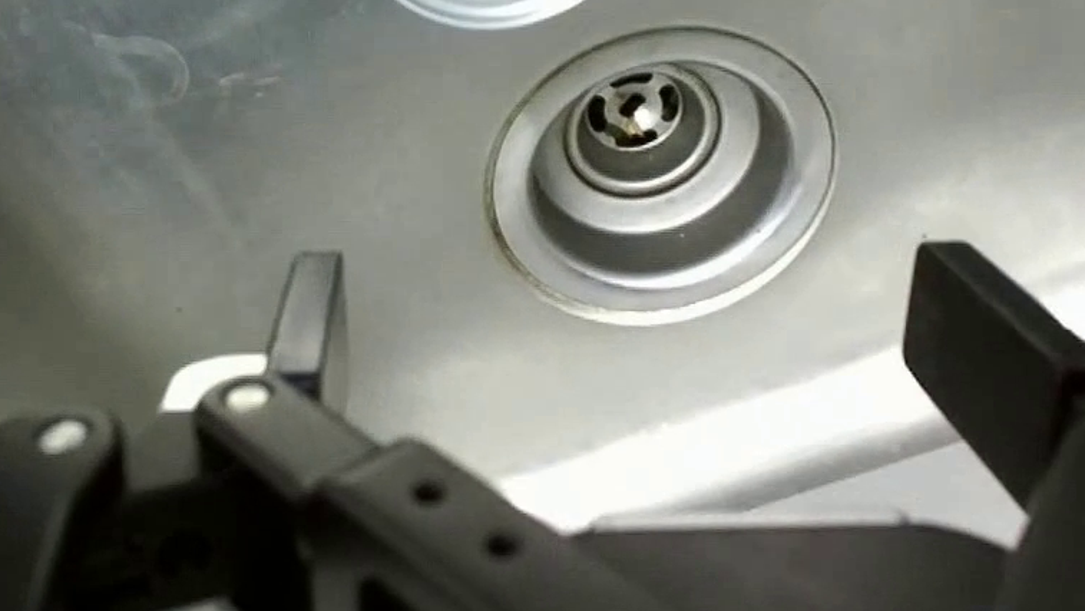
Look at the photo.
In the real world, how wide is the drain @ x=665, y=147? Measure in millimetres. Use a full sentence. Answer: To grasp the drain @ x=665, y=147, the gripper must open about 109 millimetres.
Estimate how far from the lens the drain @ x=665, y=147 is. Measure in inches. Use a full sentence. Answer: The drain @ x=665, y=147 appears at a camera distance of 13.0 inches.
